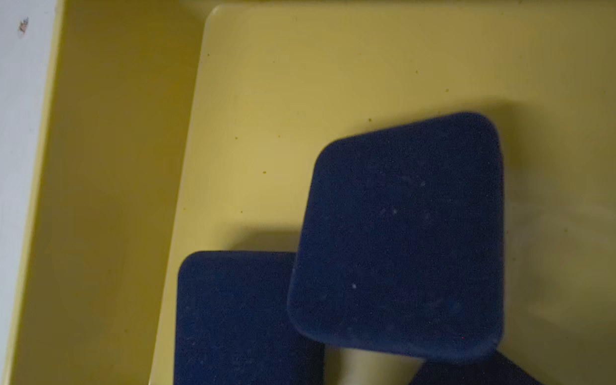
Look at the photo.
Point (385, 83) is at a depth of 12.2 cm.
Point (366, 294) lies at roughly 8.0 cm from the camera.
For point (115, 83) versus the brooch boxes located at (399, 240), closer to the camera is the brooch boxes located at (399, 240).
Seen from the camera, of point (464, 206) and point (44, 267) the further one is point (44, 267).
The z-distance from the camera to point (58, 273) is 11.0 cm.
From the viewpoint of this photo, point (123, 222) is 12.9 cm away.
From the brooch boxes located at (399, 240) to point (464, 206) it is 1.7 cm.
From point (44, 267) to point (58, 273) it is 0.5 cm.
